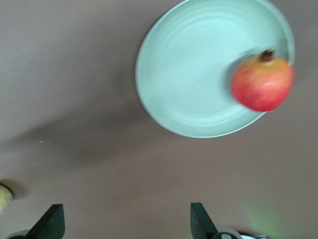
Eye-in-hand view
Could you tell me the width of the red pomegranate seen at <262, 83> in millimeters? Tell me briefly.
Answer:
Roughly 74 millimeters.
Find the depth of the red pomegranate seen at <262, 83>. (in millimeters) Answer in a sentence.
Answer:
The red pomegranate seen at <262, 83> sits about 274 millimeters away.
